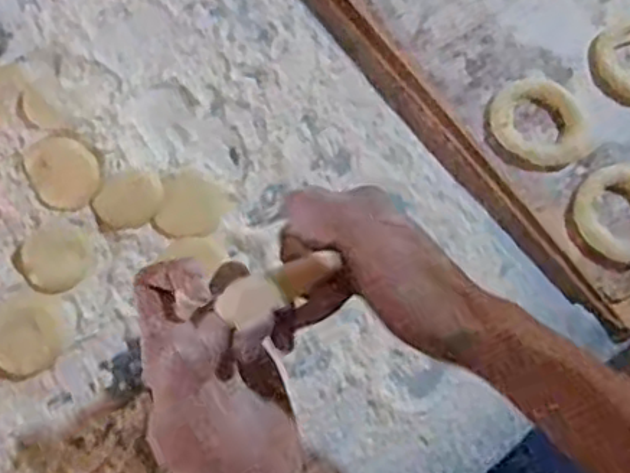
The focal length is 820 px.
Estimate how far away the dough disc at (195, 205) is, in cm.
54.3
